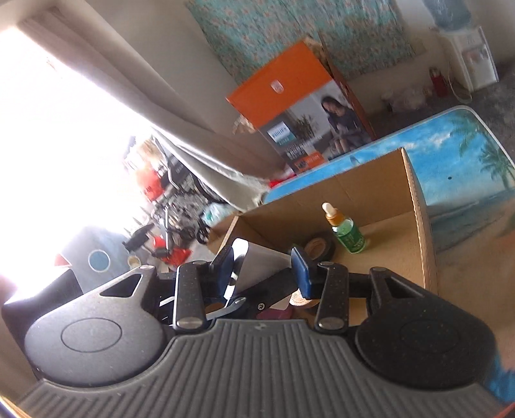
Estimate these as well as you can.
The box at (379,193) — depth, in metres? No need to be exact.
0.33 metres
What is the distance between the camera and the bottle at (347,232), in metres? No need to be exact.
0.33 metres
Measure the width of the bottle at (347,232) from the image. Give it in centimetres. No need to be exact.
3 centimetres
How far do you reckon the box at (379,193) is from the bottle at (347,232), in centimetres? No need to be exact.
8 centimetres
